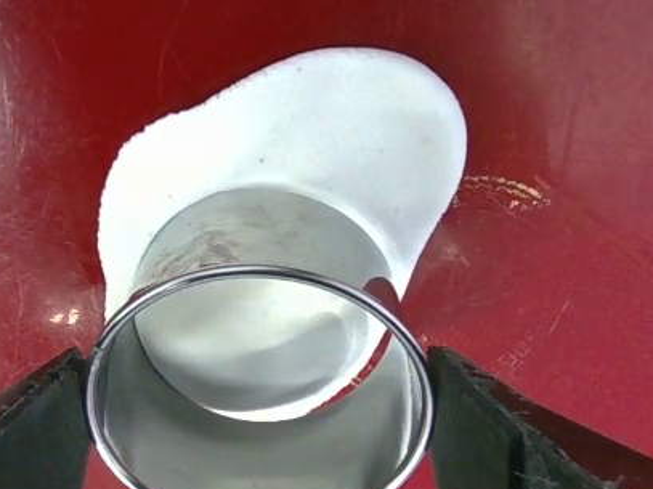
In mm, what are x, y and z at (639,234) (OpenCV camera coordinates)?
(82, -2, 191)

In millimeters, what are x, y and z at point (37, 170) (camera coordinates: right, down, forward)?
(-62, -16, 144)

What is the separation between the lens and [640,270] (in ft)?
0.647

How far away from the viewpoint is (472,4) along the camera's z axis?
5.95 inches

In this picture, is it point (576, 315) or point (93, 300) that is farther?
point (576, 315)

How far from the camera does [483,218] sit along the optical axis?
17.7 cm

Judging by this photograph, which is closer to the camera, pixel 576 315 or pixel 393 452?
pixel 393 452

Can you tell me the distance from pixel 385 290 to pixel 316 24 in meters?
0.058

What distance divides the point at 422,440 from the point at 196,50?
0.091 m

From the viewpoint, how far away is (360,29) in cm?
14.8

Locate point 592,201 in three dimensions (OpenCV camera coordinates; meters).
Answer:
(0.067, -0.011, 0.182)

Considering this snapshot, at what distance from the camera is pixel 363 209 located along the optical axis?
0.514 ft

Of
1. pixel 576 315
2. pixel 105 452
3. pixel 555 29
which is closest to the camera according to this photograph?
pixel 105 452

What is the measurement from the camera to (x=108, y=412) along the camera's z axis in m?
0.138

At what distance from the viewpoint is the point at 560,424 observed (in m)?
0.103

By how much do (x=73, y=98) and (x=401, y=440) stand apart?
98 millimetres

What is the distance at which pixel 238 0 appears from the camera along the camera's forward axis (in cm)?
13.9

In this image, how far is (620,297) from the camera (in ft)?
0.657

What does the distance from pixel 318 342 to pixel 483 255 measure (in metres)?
0.049

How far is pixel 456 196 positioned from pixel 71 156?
9.0 centimetres

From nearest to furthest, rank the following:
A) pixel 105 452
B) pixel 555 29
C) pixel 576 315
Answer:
pixel 105 452, pixel 555 29, pixel 576 315

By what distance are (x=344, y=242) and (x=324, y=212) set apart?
0.033 feet

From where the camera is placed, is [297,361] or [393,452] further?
[297,361]
